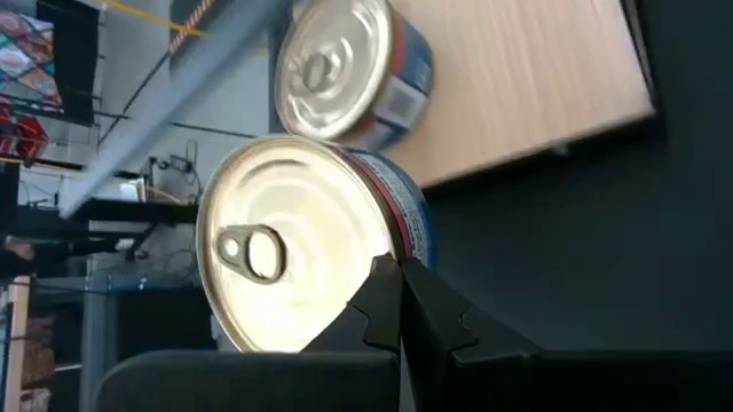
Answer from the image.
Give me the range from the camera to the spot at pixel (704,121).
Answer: 6.1 in, roughly.
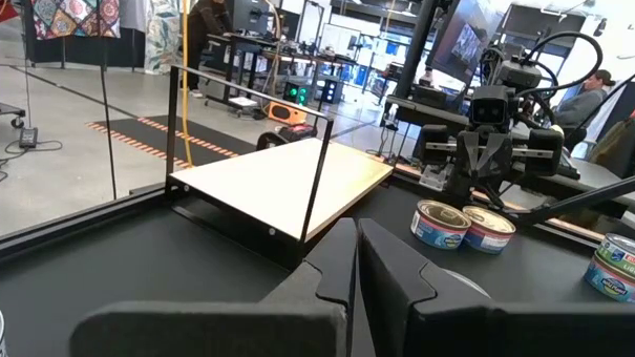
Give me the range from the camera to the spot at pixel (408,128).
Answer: 45.2 in, roughly.
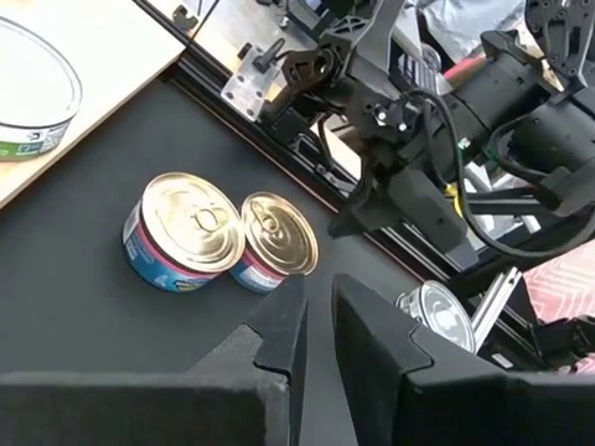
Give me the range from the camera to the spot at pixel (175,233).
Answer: 10.7 in, roughly.
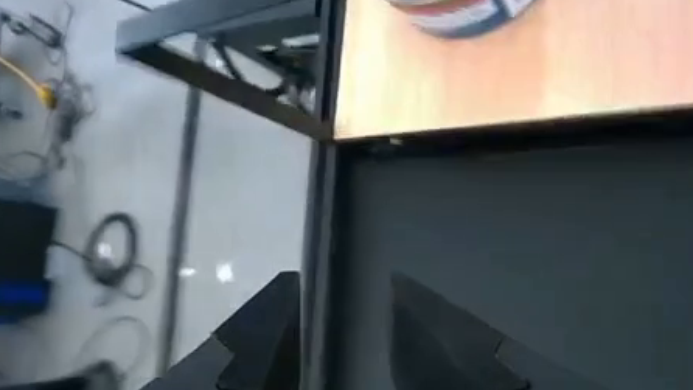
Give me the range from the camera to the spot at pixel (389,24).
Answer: 10.4 in, roughly.
